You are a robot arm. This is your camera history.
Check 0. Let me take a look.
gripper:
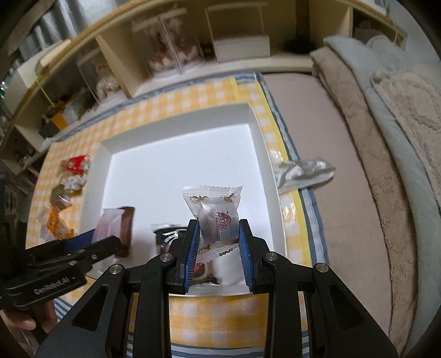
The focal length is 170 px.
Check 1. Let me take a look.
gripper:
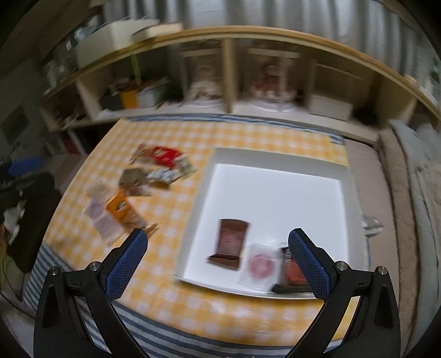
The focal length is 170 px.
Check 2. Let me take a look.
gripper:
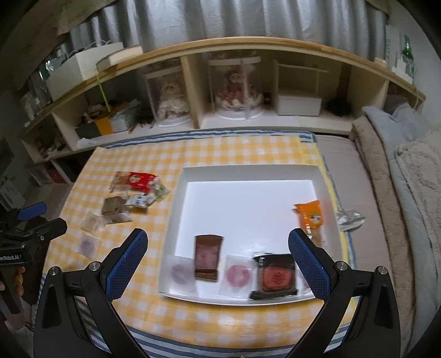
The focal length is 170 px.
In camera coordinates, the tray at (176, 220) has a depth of 33 cm.
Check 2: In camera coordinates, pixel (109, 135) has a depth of 64 cm.
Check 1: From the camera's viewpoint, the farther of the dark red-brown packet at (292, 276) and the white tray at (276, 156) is the white tray.
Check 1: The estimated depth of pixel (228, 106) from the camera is 50 cm.
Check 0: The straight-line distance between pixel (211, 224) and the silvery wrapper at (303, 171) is 19 cm.
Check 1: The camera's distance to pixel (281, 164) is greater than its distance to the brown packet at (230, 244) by 8 cm.
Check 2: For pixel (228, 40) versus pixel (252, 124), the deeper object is pixel (252, 124).
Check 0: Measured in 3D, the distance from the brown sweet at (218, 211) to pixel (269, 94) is 33 cm.
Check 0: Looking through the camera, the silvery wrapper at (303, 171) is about 24 cm away.
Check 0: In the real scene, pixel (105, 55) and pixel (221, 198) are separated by 50 cm, point to point.
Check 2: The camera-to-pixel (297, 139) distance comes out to 44 cm.
